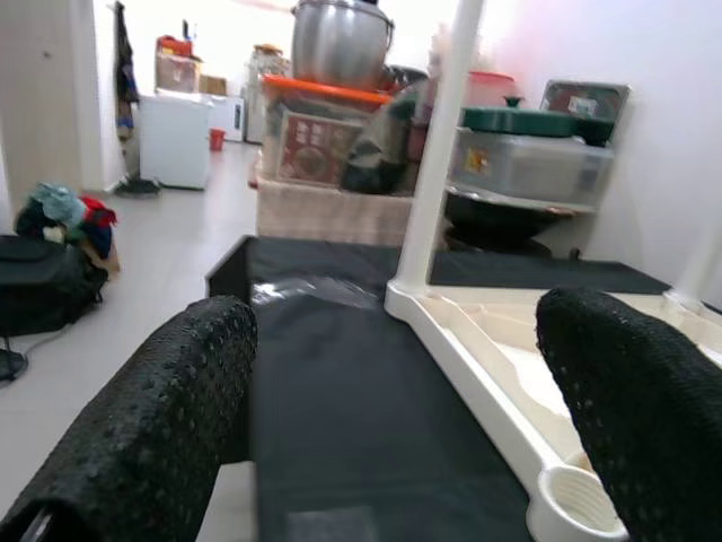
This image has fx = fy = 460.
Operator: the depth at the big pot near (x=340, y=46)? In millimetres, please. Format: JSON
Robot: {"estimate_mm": 1095}
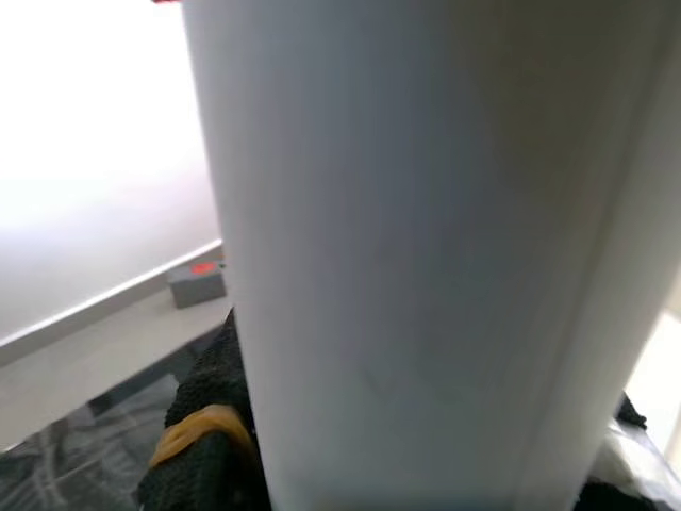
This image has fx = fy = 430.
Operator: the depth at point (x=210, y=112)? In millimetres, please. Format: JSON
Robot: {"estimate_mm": 48}
